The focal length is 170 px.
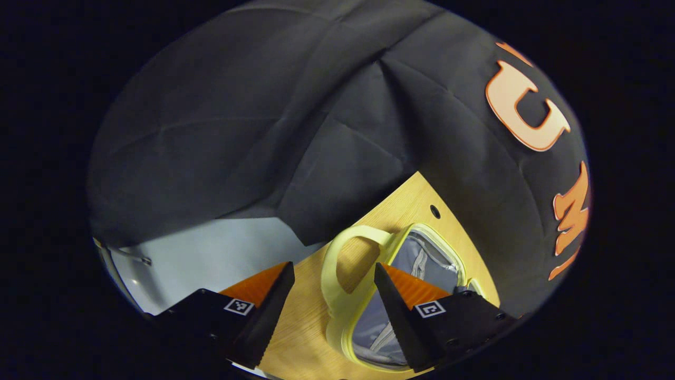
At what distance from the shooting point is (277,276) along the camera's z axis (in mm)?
108

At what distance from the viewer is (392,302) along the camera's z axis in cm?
8.5

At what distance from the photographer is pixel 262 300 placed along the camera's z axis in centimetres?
7.4

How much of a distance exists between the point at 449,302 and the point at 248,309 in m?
0.110

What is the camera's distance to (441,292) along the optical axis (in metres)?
0.078

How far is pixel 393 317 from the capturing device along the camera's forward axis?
0.076 m

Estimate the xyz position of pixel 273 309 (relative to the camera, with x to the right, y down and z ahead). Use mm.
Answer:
(-41, 83, 77)

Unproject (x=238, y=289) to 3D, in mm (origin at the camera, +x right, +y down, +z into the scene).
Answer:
(-66, 72, 80)

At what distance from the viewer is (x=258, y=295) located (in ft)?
0.259

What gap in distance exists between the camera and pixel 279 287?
0.097 metres

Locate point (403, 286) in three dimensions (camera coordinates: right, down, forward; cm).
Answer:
(4.5, 7.4, 9.5)

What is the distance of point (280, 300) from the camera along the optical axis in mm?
92

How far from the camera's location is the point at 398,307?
0.243 ft
